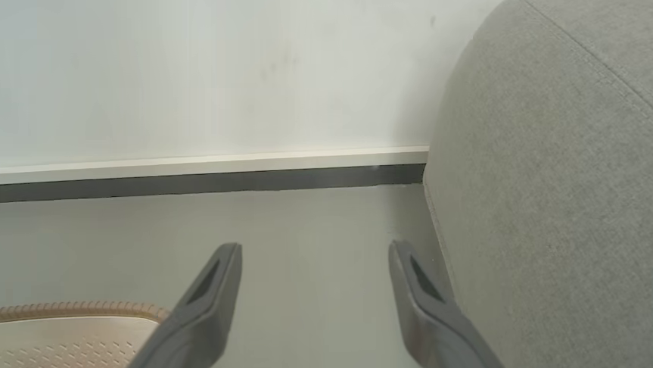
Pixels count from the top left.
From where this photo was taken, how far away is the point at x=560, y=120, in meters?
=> 0.225
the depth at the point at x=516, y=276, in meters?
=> 0.231
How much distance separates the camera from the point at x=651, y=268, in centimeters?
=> 14.8
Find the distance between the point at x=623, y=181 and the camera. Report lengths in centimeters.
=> 17.5
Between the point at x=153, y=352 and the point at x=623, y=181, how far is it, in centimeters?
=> 20.8
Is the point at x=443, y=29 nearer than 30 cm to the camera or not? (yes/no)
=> No.
